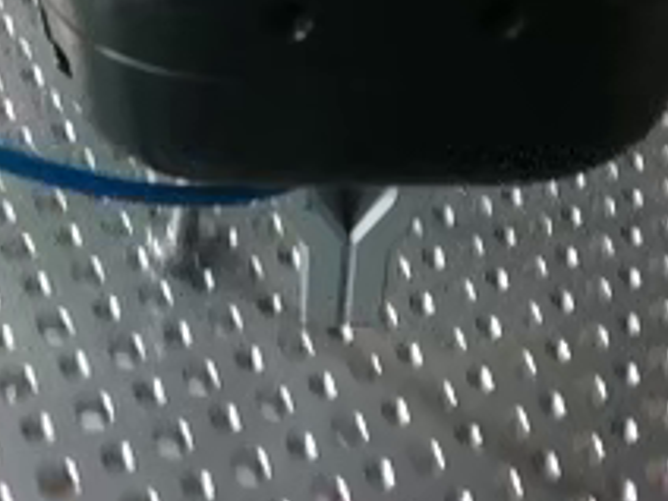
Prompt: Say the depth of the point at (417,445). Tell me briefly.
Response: Somewhere near 0.242 m.

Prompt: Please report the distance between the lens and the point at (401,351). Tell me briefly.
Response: Around 0.264 m.

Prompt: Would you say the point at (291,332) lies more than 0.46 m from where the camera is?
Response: No

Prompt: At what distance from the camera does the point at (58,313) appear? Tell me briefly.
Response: Roughly 0.243 m from the viewpoint.

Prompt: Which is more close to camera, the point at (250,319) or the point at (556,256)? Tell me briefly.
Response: Looks like the point at (250,319).

